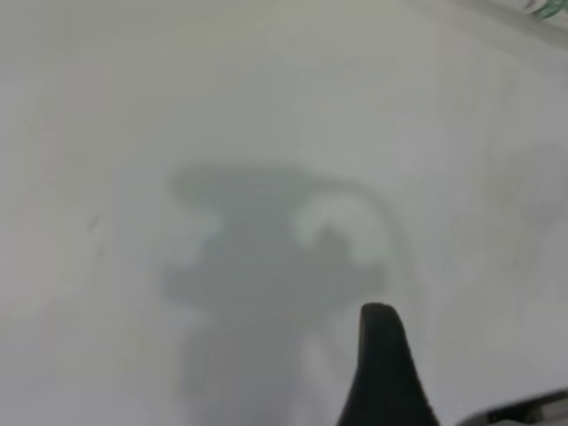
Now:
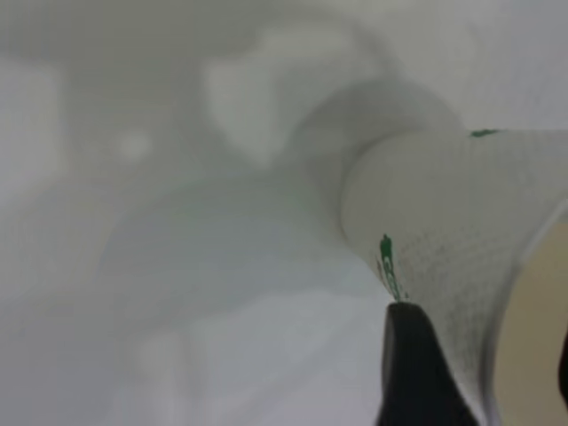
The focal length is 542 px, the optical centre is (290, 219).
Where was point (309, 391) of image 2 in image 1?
[414, 143]
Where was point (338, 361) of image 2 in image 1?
[437, 129]
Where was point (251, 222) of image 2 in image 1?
[406, 17]
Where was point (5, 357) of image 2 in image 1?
[258, 53]
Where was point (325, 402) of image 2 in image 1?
[422, 155]
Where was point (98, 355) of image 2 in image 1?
[302, 70]
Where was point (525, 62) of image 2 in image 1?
out of view
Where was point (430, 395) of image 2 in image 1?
on the gripper
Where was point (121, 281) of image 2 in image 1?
[327, 30]
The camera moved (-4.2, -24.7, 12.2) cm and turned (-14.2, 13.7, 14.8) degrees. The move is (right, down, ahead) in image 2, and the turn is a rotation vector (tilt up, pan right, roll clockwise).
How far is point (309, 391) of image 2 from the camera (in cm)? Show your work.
Match in image 1: (414, 143)
Lens distortion: small
Without the rotation = (414, 143) rotated by (14.2, -13.7, -14.8) degrees = (245, -12)
Disparity in y = -12 - 391 = -403 px
Pixels from centre = -12 - 219 = -231 px
Depth = (focal length * move down - pixels from centre * move ahead) / disparity = (542 * (-24.7) - (-231) * 12.2) / (-403) = (-13387.4 - (-2818.2)) / (-403) = -10569.2 / (-403) = 26.2 cm
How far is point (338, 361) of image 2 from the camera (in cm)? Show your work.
Match in image 1: (437, 129)
Lens distortion: small
Without the rotation = (437, 129) rotated by (14.2, -13.7, -14.8) degrees = (264, -32)
Disparity in y = -32 - 361 = -393 px
Pixels from centre = -32 - 219 = -251 px
Depth = (focal length * move down - pixels from centre * move ahead) / disparity = (542 * (-24.7) - (-251) * 12.2) / (-393) = (-13387.4 - (-3062.2)) / (-393) = -10325.2 / (-393) = 26.3 cm
